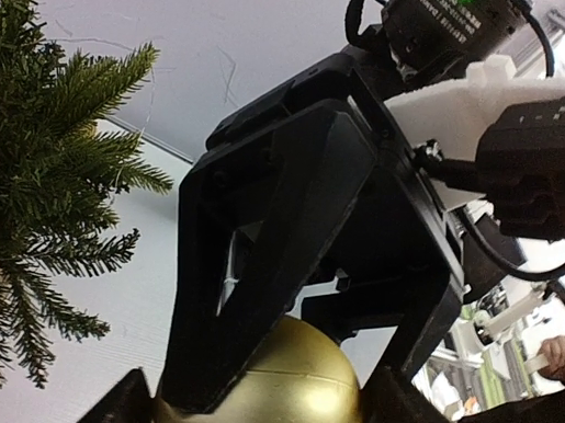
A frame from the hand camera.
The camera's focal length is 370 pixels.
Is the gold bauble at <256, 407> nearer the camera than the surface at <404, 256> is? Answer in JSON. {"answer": true}
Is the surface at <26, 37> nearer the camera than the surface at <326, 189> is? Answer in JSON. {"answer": false}
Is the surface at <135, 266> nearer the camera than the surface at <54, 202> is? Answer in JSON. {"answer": false}
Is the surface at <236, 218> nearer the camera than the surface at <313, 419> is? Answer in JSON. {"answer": false}
